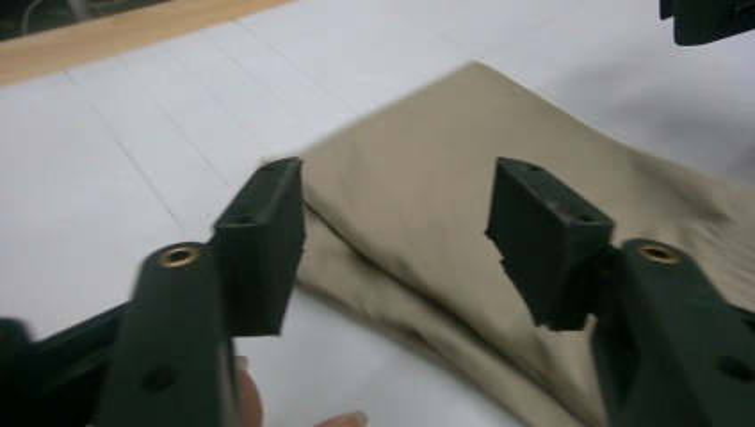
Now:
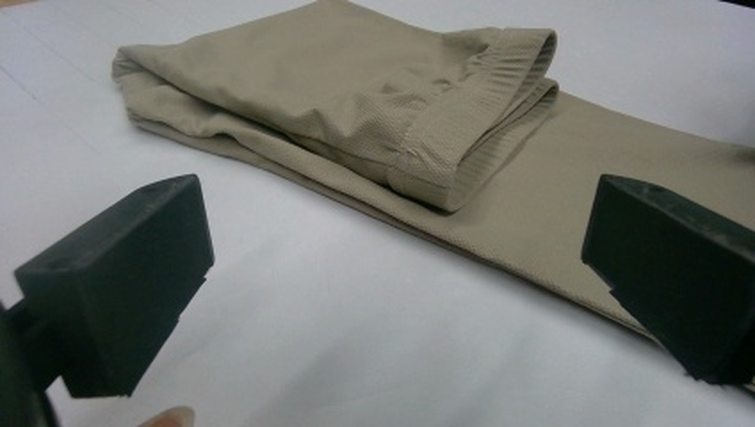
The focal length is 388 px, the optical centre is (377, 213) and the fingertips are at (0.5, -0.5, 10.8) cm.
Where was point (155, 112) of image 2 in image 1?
[320, 278]
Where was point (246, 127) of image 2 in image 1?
[435, 320]
